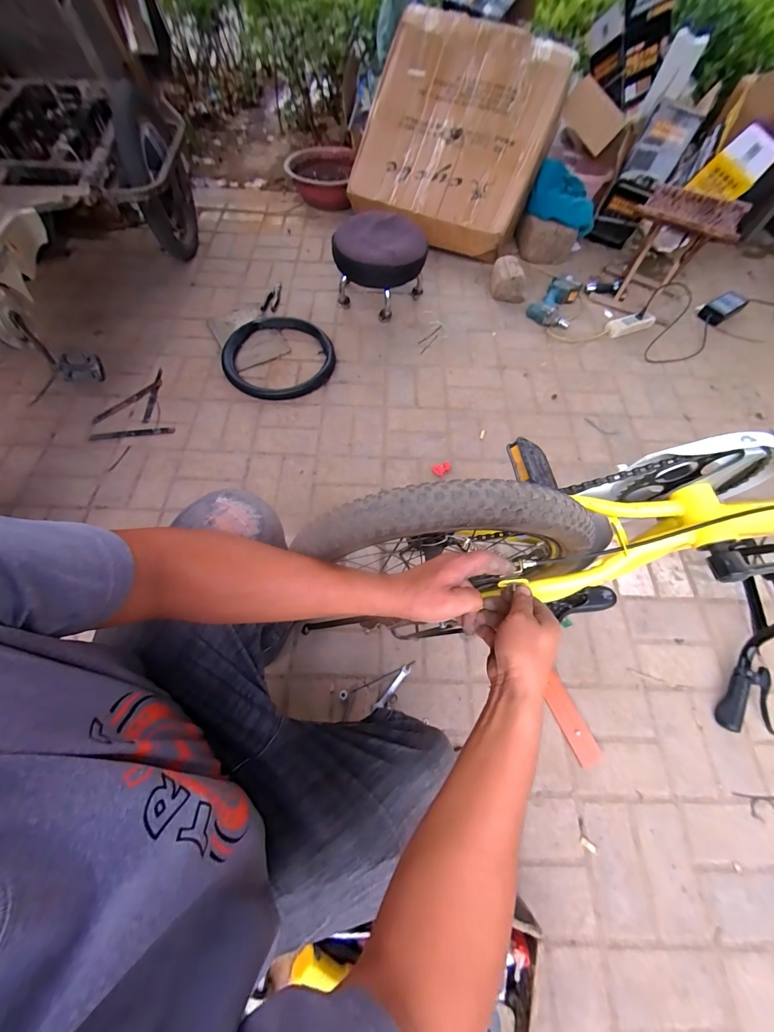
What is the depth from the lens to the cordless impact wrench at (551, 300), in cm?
129.3
